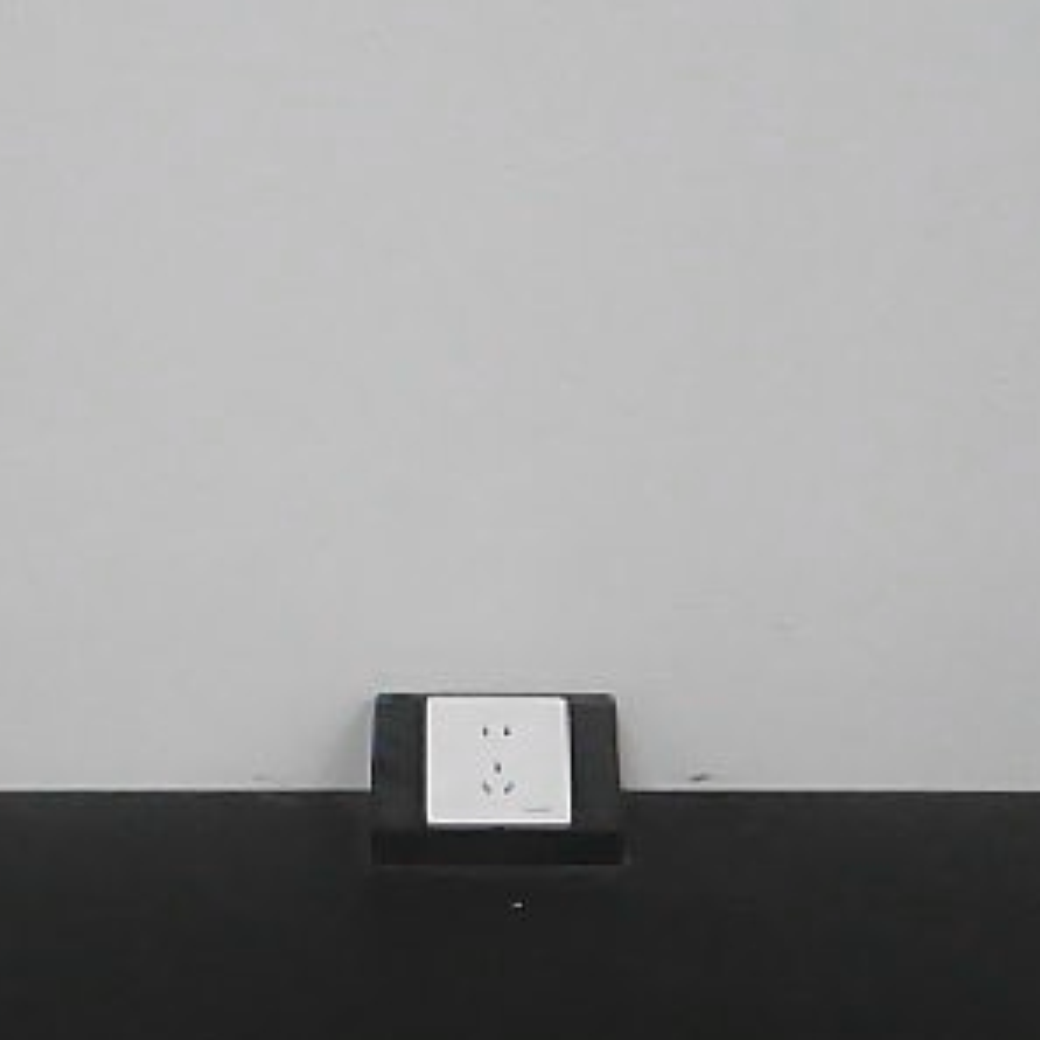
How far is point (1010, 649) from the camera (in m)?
1.048
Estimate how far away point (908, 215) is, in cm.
93.8
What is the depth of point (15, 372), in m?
0.964
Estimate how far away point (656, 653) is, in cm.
104.1
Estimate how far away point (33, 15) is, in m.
0.893
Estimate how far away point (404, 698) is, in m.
1.050
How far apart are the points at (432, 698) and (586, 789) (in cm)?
11.4
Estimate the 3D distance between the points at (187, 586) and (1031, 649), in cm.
51.2
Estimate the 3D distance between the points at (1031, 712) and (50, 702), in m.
0.604
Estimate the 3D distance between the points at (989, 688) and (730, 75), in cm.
40.0
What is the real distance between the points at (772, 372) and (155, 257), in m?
0.348
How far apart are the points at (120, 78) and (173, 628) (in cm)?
31.1
